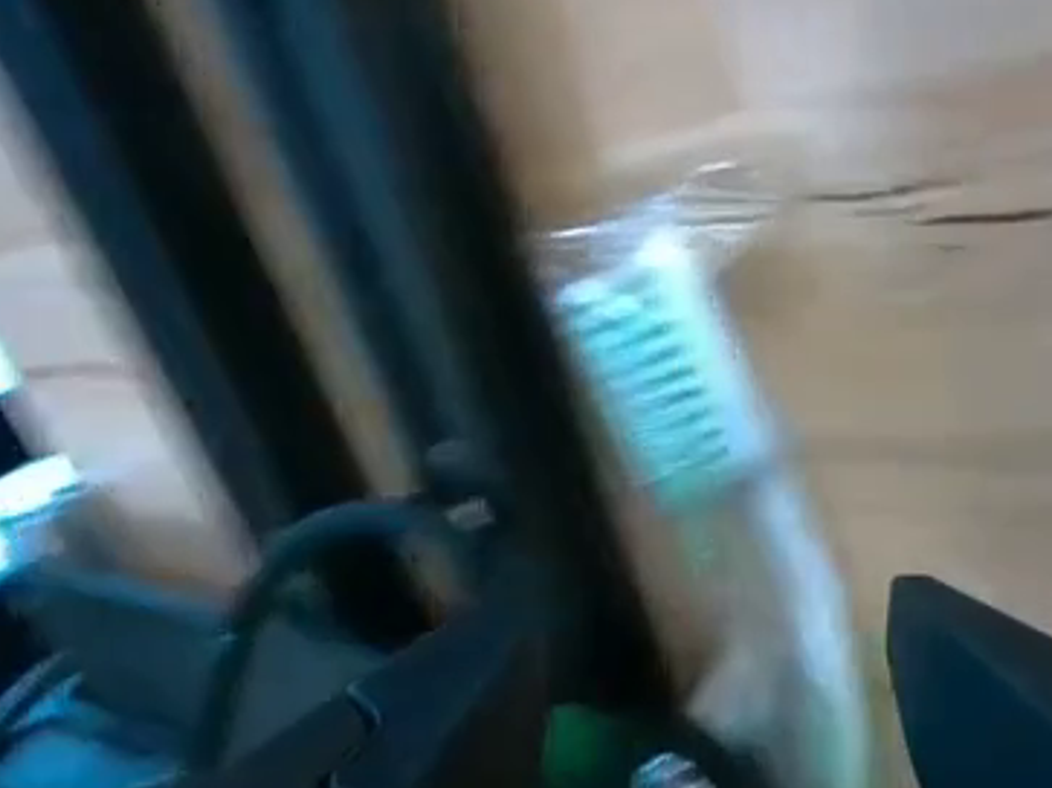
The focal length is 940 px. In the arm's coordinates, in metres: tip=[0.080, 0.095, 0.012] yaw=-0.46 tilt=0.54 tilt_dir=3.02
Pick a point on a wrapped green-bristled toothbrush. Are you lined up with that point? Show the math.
Wrapped green-bristled toothbrush: pixel (665, 372)
Spot straight below the gripper: (798, 516)
Offset right in the picture ≈ -0.021 m
Offset up in the picture ≈ 0.018 m
Picture right, in the arm's axes = (cos(yaw), sin(yaw)) = (cos(-0.46), sin(-0.46)) = (0.896, -0.444)
Picture up, in the arm's axes = (-sin(yaw), cos(yaw)) = (0.444, 0.896)
Move = offset right × picture right + offset up × picture up = -0.021 × (0.896, -0.444) + 0.018 × (0.444, 0.896) = (-0.011, 0.025) m
Target = tip + move = (0.080, 0.095) + (-0.011, 0.025) = (0.069, 0.120) m
Distance to move = √((-0.011)² + 0.025²) = 0.027 m
Lined up (within 0.02 m)? 0.027 ≥ 0.02, so no
